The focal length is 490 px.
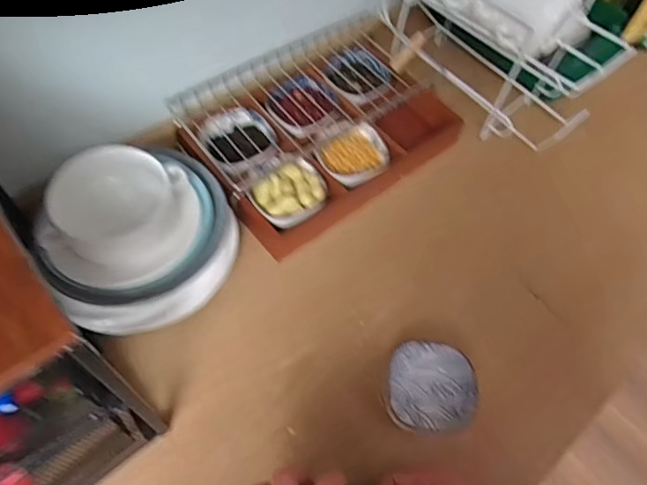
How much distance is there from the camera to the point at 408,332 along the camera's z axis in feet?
1.85

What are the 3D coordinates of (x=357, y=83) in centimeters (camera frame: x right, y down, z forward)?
(4.9, -23.0, 71.3)

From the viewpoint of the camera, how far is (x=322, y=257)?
60.5 centimetres

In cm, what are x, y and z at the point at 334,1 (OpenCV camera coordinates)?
(1.6, -34.6, 71.0)

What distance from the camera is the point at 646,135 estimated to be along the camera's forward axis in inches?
28.98

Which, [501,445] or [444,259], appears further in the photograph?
[444,259]

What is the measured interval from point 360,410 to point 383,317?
4.42 inches

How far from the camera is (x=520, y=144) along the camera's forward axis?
27.78 inches

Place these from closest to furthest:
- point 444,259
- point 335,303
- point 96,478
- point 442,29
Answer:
point 96,478 < point 335,303 < point 444,259 < point 442,29

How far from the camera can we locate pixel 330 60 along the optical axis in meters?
0.73

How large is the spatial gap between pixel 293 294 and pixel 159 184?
19.5 cm

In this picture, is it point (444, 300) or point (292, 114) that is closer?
point (444, 300)

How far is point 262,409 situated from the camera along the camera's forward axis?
50.6cm

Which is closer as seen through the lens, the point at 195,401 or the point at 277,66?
the point at 195,401

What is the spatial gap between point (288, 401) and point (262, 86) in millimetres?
408

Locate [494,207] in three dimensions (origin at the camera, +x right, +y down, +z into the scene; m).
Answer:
(0.236, -0.048, 0.683)

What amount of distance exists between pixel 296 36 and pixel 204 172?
28.7 cm

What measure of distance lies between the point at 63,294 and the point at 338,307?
288mm

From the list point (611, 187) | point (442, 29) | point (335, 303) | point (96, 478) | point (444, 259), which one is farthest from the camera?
point (442, 29)

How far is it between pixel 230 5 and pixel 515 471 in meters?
0.66

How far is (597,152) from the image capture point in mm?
727

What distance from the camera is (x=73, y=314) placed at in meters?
0.50

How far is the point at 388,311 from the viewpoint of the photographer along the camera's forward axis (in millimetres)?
580
